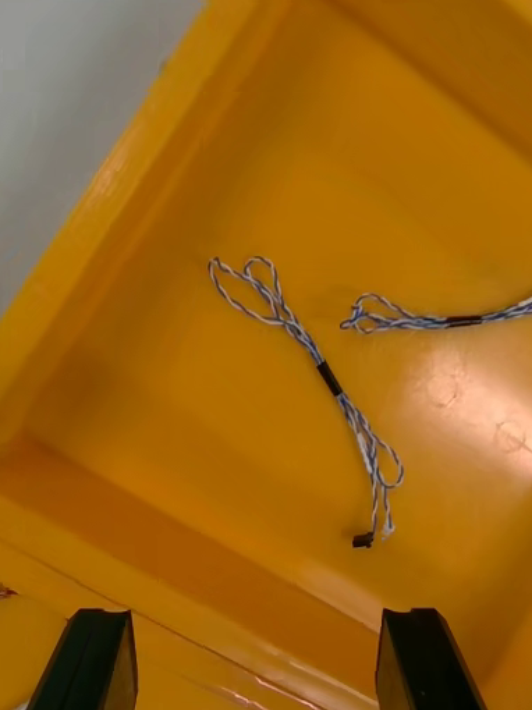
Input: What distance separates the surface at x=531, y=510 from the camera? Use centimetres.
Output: 31.7
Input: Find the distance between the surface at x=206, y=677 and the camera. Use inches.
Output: 8.9
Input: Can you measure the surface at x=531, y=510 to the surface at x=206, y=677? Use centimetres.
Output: 20.4
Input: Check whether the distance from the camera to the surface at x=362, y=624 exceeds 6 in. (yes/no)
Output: yes
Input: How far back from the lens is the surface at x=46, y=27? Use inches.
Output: 10.1
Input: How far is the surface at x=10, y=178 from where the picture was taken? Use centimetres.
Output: 26.0
